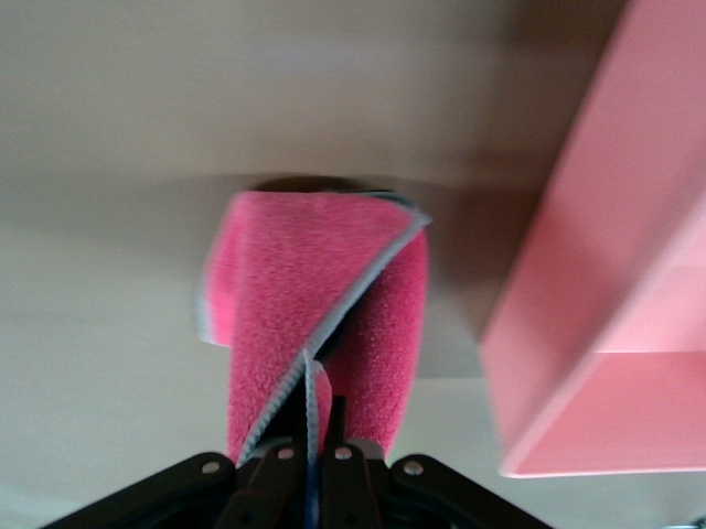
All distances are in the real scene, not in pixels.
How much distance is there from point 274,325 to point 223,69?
123 millimetres

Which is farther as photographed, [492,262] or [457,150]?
[492,262]

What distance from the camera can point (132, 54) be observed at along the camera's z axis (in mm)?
190

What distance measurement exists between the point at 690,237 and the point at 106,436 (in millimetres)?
485

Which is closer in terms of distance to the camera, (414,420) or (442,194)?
(442,194)

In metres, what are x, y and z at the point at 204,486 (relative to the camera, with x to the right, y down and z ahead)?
(-0.037, 0.053, 0.102)

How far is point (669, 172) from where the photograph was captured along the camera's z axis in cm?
16.2

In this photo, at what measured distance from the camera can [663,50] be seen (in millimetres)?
169

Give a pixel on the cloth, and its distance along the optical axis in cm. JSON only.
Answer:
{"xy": [320, 310], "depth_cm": 16.8}

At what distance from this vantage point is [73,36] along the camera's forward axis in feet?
0.605

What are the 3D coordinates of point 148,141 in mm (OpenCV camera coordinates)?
(-107, -64, 218)

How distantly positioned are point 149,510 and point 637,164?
21.0cm

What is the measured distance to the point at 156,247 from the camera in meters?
0.265

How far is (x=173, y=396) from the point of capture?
1.236ft

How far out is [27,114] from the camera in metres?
0.204

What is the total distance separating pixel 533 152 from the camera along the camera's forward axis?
0.783 feet

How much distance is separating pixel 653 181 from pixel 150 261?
27.3 cm

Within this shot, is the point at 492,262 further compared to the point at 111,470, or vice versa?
the point at 111,470
